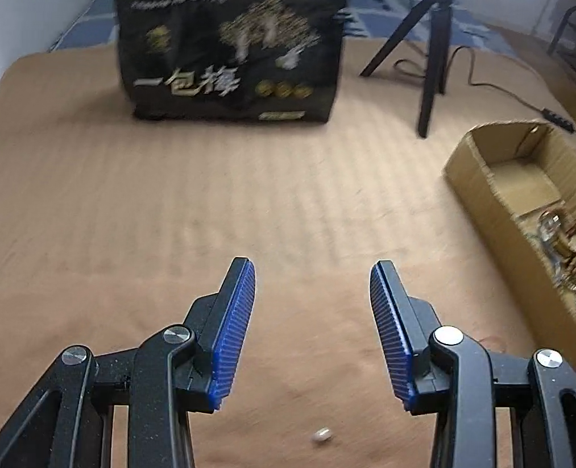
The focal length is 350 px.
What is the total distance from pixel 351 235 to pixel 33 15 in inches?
25.22

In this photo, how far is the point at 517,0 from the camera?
4.447ft

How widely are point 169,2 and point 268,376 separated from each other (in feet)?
1.097

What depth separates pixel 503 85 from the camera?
48.7 centimetres

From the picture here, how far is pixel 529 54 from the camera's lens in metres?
1.356

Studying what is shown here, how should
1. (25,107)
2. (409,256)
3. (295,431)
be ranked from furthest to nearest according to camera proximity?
(25,107) > (409,256) > (295,431)

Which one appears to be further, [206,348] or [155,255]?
[155,255]

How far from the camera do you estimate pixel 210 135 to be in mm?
358

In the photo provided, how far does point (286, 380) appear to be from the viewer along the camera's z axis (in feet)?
0.778

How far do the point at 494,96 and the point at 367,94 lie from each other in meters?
0.237

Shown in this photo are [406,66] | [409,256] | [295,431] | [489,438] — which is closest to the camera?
[489,438]

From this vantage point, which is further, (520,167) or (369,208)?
(520,167)

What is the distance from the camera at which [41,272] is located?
0.253 m

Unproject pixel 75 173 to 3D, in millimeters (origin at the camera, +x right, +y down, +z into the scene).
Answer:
(-221, -54, 311)

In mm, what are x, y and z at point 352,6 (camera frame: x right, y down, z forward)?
(135, -480, 623)

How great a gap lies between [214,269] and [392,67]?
399mm

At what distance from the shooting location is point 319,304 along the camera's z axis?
269mm

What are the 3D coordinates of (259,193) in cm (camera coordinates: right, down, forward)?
(-2.6, -3.8, 32.2)

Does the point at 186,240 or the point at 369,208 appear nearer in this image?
the point at 186,240

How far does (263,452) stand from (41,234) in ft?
0.866

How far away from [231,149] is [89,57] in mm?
304

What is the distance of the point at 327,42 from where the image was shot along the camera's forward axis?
1.008ft

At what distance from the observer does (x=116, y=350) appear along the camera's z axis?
233 mm
